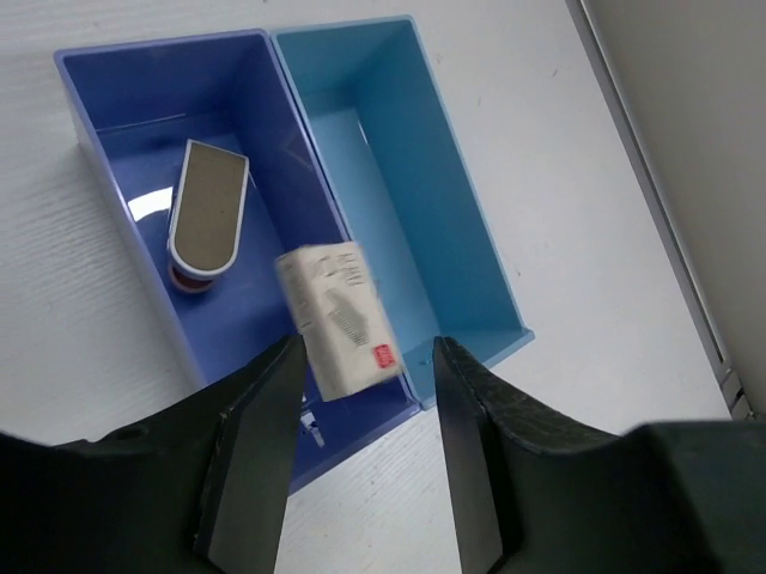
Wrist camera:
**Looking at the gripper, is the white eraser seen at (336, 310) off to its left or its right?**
left

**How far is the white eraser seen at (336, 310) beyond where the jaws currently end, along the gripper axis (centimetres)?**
1.8

